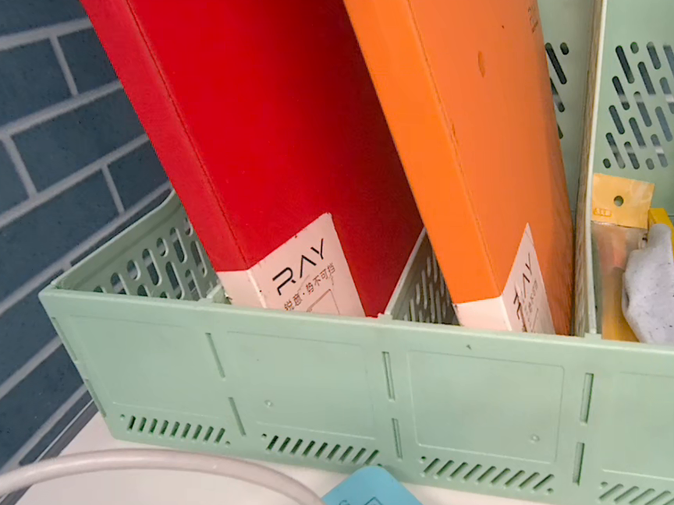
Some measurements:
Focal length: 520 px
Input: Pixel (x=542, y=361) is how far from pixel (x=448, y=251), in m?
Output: 0.053 metres or so.
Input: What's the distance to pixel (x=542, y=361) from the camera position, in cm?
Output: The depth is 18.4 centimetres.
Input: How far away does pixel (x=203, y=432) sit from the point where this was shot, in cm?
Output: Somewhere near 28.7 centimetres.
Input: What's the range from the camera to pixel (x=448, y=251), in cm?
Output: Depth: 18.9 centimetres.
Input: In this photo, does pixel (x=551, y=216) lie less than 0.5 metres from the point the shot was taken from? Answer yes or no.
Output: yes
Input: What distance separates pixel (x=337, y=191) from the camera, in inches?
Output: Its depth is about 10.9 inches.
